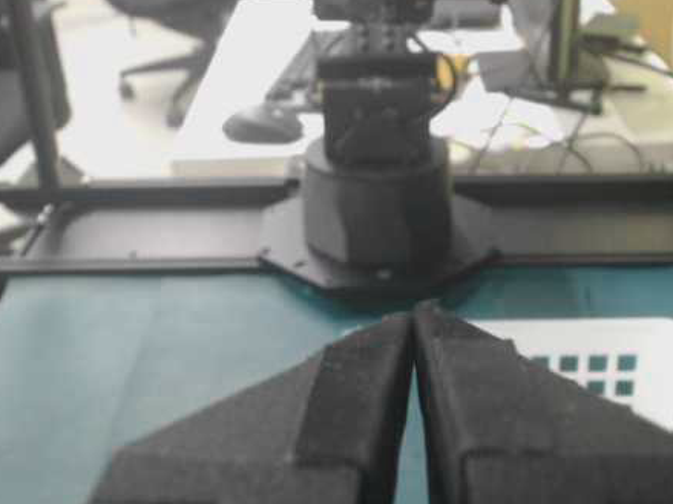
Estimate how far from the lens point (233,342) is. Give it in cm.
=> roughly 70.0 centimeters
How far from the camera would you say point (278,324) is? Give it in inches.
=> roughly 28.4 inches
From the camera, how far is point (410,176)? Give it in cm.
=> roughly 71.0 centimeters
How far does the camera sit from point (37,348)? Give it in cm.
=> roughly 69.2 centimeters
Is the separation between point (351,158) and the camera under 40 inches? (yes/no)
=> yes
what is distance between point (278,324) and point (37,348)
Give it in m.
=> roughly 0.167 meters
